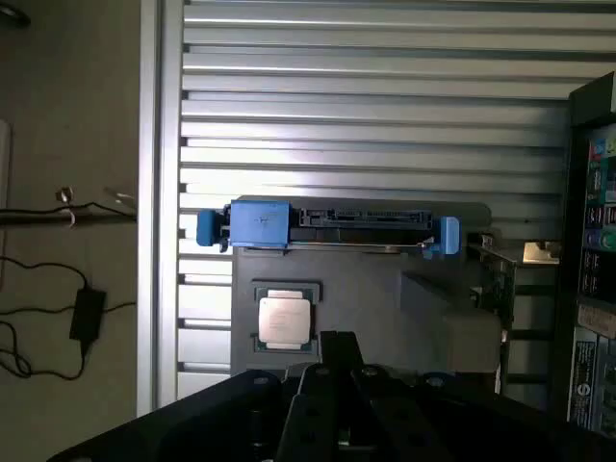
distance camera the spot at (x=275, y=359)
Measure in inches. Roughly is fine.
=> The spot at (x=275, y=359) sits about 13 in away.
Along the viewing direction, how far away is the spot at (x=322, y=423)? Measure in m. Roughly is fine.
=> Estimated at 0.08 m.
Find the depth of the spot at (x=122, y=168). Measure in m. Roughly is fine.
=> Maybe 1.17 m.
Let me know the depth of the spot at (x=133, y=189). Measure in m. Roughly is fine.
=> The camera is 1.17 m from the spot at (x=133, y=189).
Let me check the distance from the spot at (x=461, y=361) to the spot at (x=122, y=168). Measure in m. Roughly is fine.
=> Straight line: 1.21 m.
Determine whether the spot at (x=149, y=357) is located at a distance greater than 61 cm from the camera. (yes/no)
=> no
